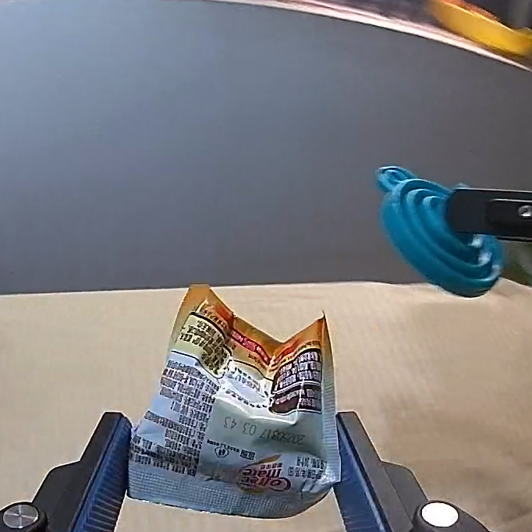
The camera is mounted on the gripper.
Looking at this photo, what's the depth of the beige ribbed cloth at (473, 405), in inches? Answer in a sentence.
From where the picture was taken, the beige ribbed cloth at (473, 405) is about 13.2 in away.

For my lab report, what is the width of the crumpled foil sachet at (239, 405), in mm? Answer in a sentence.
For the crumpled foil sachet at (239, 405), the width is 46 mm.

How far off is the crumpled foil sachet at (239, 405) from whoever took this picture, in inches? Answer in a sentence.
From the viewpoint of this photo, the crumpled foil sachet at (239, 405) is 4.4 in away.

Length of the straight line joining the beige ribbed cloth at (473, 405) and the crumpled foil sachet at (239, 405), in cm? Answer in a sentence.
From the beige ribbed cloth at (473, 405) to the crumpled foil sachet at (239, 405) it is 29.7 cm.

